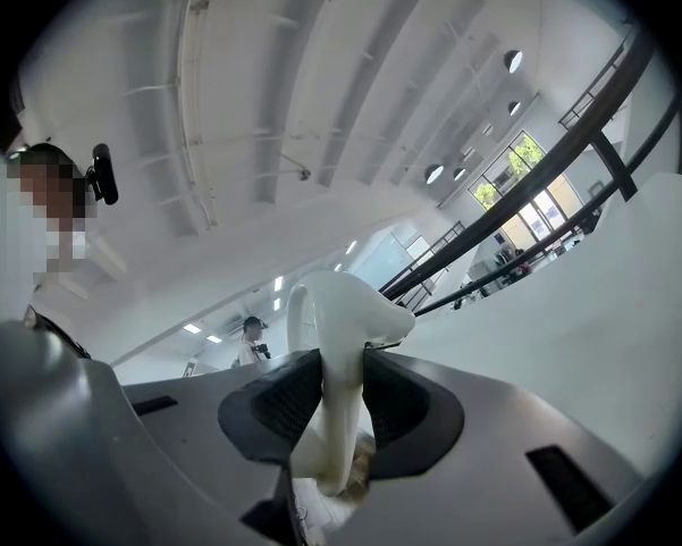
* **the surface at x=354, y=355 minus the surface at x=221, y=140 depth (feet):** -5.3
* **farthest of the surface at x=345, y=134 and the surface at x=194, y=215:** surface at x=345, y=134
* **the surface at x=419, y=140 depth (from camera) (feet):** 12.7
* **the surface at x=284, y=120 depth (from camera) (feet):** 6.7
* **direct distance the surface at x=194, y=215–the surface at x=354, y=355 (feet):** 10.5
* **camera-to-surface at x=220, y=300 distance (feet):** 8.0
